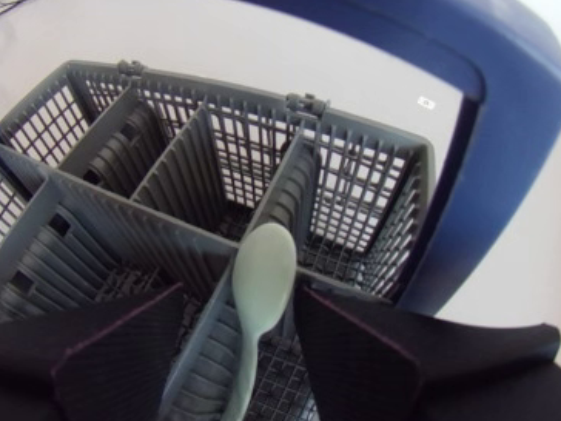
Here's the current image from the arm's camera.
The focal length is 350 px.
- point column 366, row 145/point column 161, row 99 closer to camera: point column 366, row 145
- depth reading for point column 179, row 162 (centimetres): 16.7
- distance camera to point column 268, row 56 (centimetres): 36.9
- point column 181, row 154 z-depth (centimetres): 16.6
- depth at point column 182, row 90 (centimetres): 17.2
